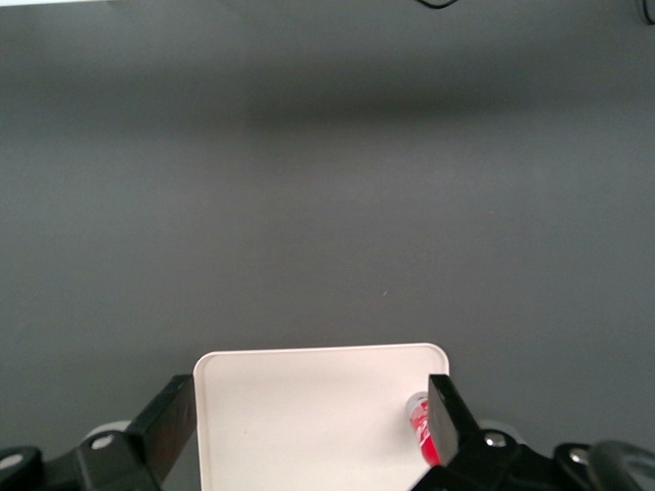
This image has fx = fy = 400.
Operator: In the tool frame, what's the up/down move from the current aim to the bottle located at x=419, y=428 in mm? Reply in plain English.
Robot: You need 235 millimeters down.
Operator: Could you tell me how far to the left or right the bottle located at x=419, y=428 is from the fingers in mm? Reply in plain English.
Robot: From here, 123 millimeters to the right.
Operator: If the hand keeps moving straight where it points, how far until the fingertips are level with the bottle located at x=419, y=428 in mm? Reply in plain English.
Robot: The bottle located at x=419, y=428: 341 millimeters.
